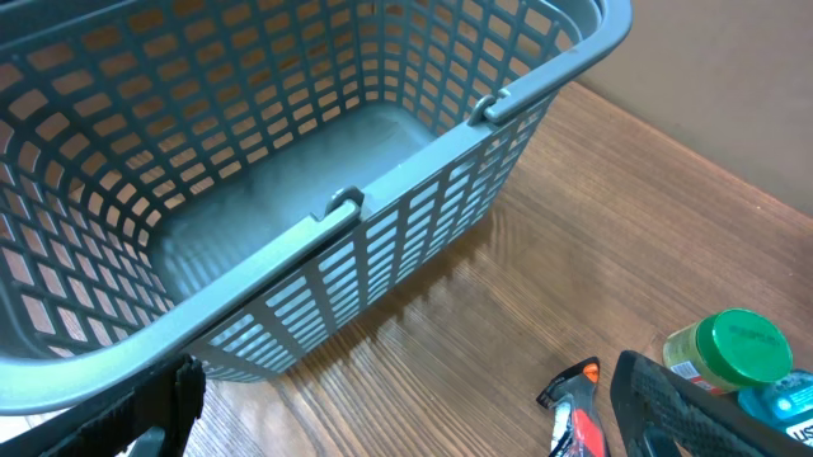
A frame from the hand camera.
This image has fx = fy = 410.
Vector, fingertips to the blue bottle, camera axes x right, y down, z forward, cm.
(32.4, 11.9, 26.0)
What translation, in cm, carries the fingertip point onto the jar? Express it along the camera axes: x right, y down, z forward.
(28.1, 7.5, 26.1)
